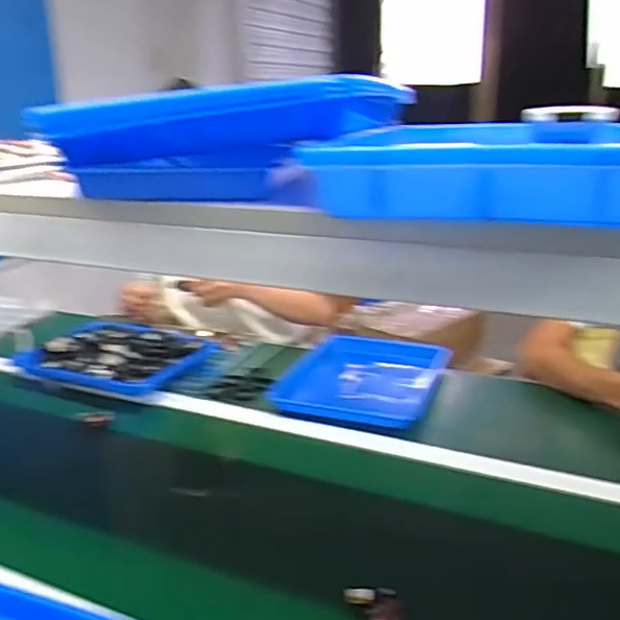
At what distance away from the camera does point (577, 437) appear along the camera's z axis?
3.636 feet

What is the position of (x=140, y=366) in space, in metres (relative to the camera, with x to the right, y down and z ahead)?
(-0.293, 0.098, 1.119)

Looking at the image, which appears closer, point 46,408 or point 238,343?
point 46,408

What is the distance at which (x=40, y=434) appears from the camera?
1219 millimetres

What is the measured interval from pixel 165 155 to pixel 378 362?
30.34 inches

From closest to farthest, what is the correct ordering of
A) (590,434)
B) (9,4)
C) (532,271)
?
(532,271), (590,434), (9,4)

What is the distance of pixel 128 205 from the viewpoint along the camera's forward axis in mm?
497

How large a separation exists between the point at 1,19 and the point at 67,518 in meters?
1.730

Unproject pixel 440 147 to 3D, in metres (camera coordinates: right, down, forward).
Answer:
(0.072, -0.090, 0.356)

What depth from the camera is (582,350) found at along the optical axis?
1974 millimetres

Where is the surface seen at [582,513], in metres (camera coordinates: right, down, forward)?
(0.503, 0.374, 1.198)

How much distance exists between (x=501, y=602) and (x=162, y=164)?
1.065 meters

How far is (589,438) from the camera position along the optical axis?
42.42 inches

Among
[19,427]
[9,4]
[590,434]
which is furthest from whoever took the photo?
[9,4]

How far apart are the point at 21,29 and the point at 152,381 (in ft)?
5.551

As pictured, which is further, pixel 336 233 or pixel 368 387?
pixel 368 387

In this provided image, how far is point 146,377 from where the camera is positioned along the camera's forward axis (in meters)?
1.102

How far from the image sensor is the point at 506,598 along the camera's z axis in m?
1.180

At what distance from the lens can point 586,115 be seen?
0.418 m

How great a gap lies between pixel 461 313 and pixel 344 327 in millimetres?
474

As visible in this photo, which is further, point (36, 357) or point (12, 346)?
point (12, 346)

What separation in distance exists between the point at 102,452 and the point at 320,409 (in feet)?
1.485

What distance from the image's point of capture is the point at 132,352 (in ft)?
3.736
